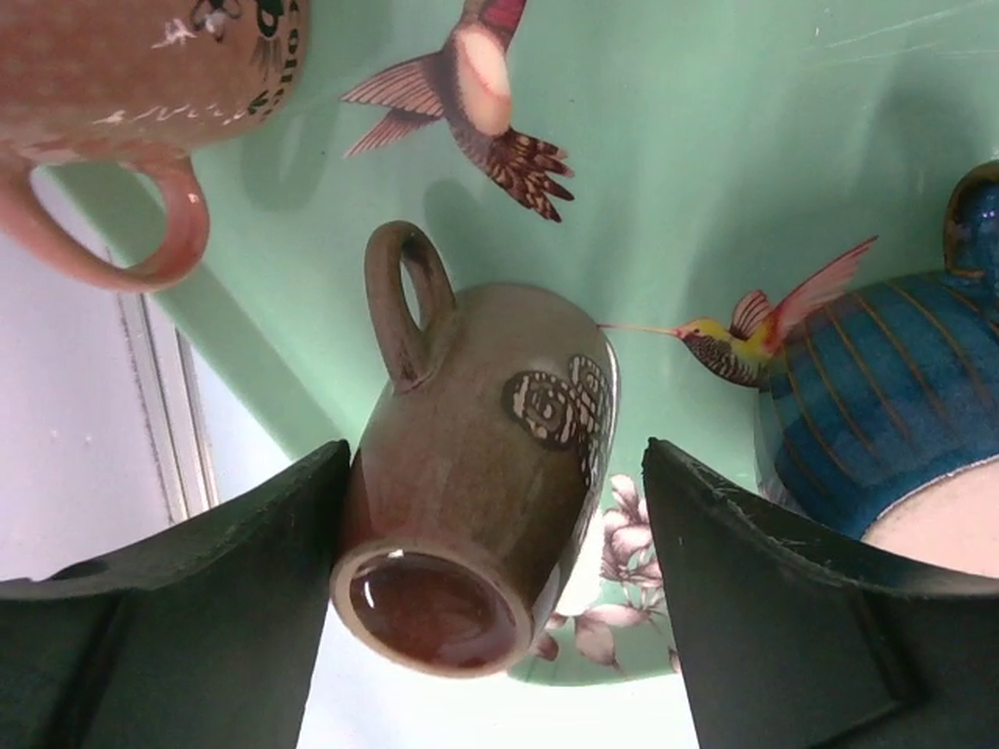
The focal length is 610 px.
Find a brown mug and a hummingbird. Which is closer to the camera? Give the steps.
Brown mug: pixel (476, 475), depth: about 11.7 cm
Hummingbird: pixel (456, 85), depth: about 14.8 cm
Depths: 11.7 < 14.8
Answer: brown mug
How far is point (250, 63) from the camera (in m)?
0.131
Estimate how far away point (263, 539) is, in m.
0.094
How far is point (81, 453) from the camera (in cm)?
25.8
